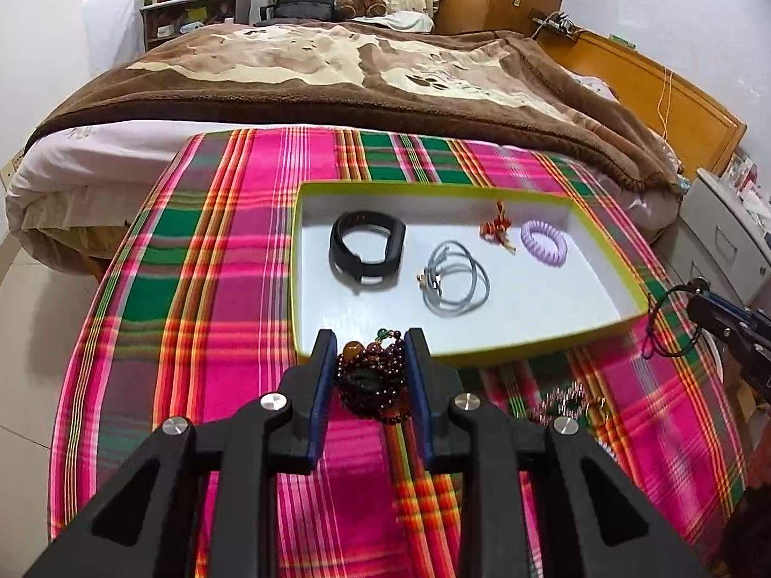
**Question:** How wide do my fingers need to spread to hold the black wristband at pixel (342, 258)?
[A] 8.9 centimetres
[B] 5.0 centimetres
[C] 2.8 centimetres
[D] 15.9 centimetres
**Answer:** B

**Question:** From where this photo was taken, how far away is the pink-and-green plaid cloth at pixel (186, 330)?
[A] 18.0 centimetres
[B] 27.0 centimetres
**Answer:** A

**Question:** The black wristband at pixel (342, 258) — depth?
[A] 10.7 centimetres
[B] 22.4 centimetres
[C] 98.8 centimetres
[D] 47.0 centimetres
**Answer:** B

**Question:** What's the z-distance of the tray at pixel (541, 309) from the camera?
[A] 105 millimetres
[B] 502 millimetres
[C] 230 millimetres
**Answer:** C

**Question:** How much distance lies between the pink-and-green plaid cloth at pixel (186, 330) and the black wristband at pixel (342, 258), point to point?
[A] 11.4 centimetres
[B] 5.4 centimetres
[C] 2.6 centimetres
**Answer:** A

